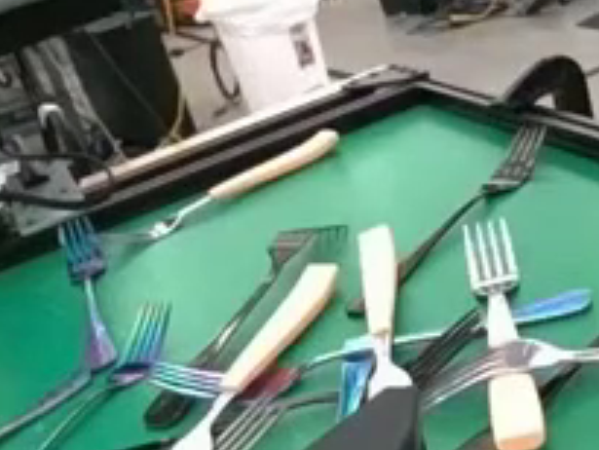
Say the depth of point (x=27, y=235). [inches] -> 30.0
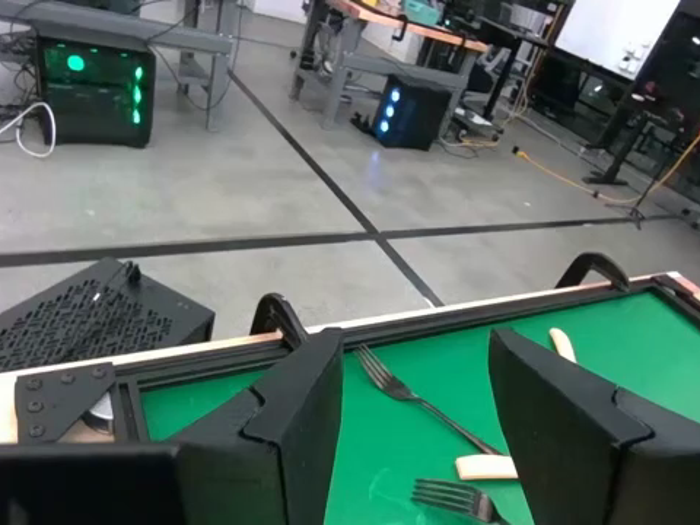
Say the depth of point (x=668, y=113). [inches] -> 132.3
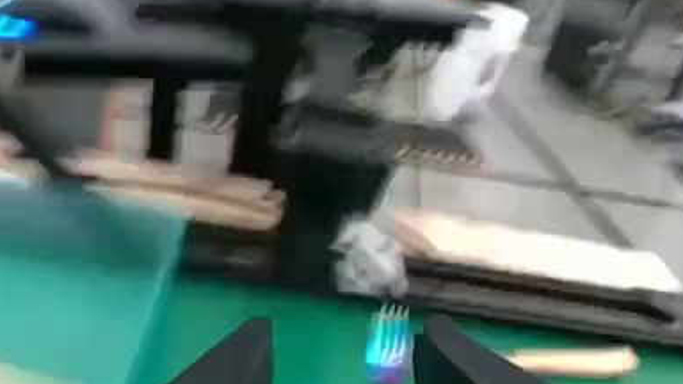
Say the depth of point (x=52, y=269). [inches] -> 16.0
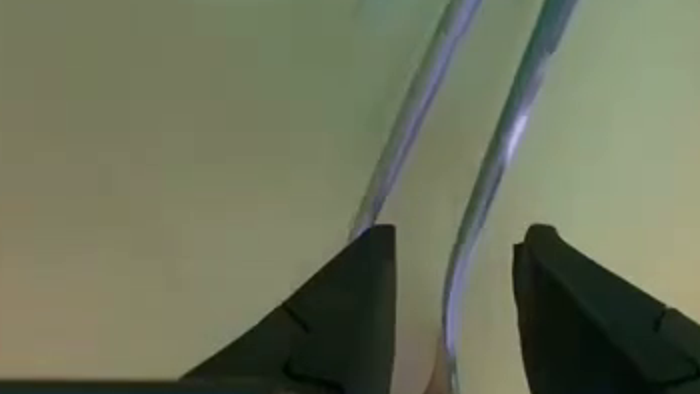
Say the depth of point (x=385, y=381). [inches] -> 3.5
